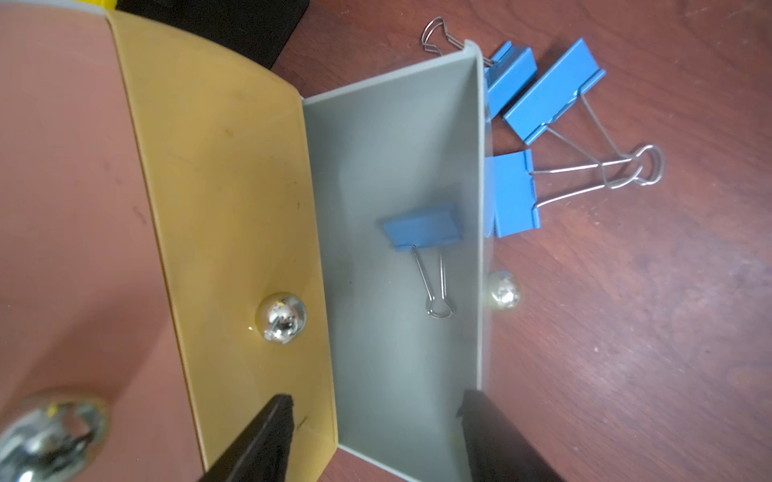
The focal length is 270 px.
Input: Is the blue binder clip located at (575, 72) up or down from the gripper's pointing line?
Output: Up.
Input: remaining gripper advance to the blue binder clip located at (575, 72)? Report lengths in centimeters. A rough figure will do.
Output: About 13 centimeters.
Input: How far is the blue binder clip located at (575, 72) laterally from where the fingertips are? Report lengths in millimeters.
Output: Right: 117 millimeters.
